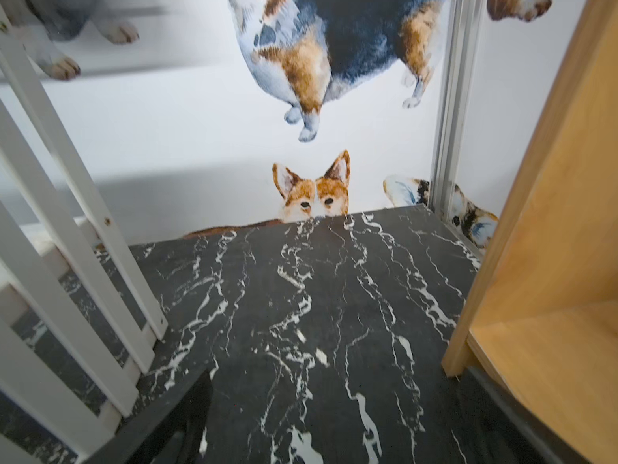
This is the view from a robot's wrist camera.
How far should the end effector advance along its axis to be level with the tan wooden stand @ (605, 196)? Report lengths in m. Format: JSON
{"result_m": 0.068}
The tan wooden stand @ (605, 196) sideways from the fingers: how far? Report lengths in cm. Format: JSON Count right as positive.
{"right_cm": 13.7}
